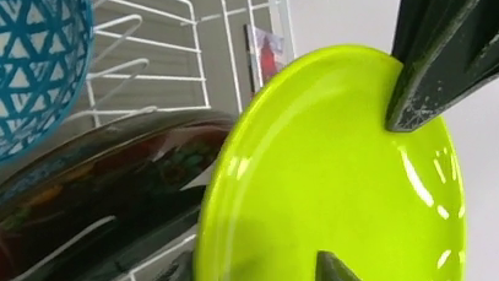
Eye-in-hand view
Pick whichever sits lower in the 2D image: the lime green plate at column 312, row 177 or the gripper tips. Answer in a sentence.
The gripper tips are lower in the 2D image.
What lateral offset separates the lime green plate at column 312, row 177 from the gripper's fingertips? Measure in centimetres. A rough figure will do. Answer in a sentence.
The lateral move that lines the hand up with the lime green plate at column 312, row 177 is 2 centimetres right.
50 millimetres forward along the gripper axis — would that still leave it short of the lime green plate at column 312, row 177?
no
